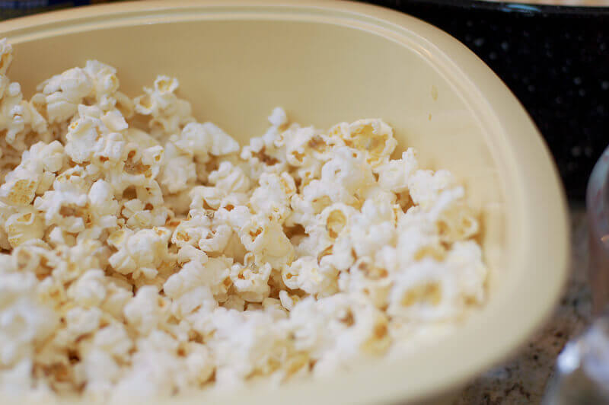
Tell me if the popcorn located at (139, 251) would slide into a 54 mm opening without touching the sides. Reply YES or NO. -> YES
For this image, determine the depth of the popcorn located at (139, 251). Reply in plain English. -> I'd estimate 418 mm.
